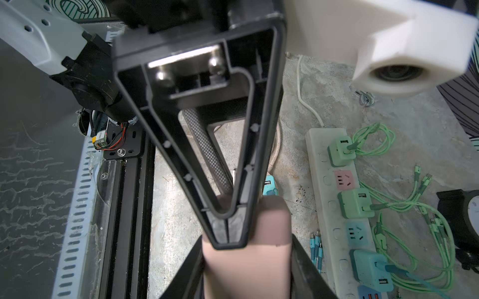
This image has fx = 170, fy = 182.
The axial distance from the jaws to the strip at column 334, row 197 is 0.169m.
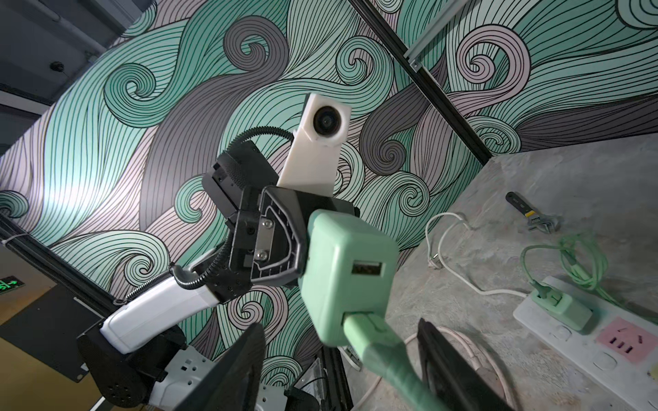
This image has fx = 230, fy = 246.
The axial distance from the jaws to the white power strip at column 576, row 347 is 0.100m.
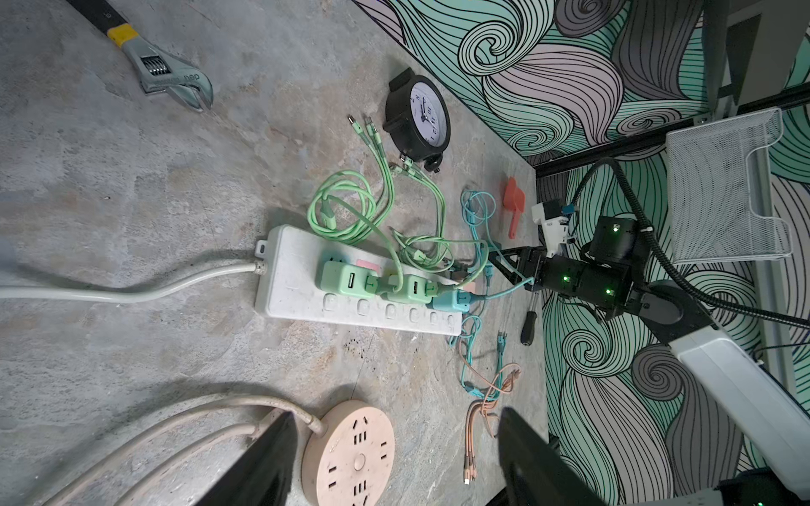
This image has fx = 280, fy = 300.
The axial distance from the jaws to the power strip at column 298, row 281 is 0.164m.
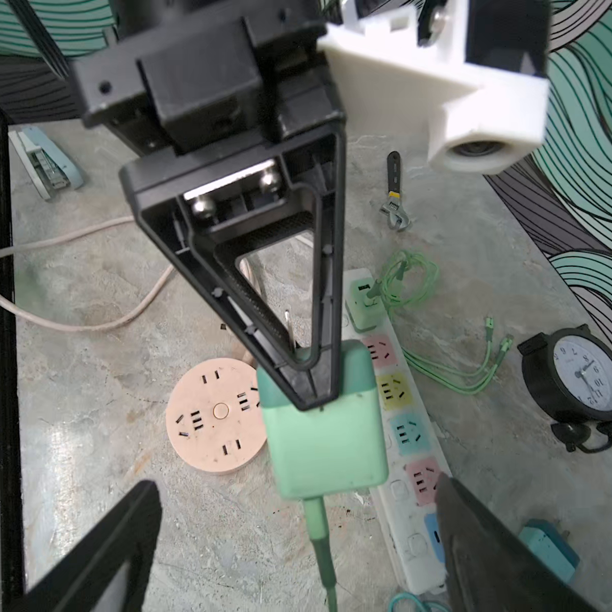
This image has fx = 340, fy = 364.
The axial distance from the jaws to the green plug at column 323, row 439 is 0.023m.
